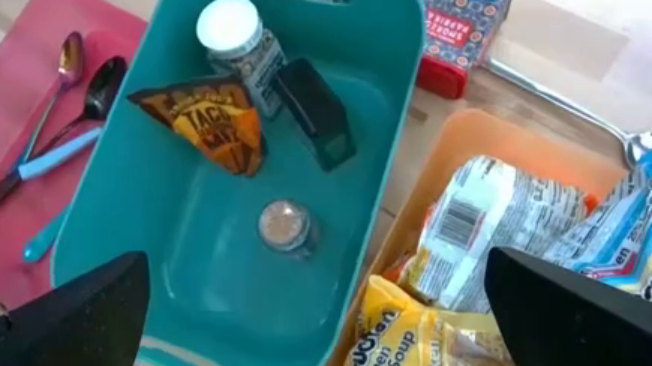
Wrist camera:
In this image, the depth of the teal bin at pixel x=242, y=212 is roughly 41.6 centimeters.
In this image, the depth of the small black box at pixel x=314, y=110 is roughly 34.6 centimeters.
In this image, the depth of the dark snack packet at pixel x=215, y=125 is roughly 35.8 centimeters.
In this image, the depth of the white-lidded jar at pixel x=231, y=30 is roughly 33.3 centimeters.
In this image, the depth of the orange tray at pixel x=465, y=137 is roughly 34.5 centimeters.
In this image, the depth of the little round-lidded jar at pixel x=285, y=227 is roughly 36.0 centimeters.
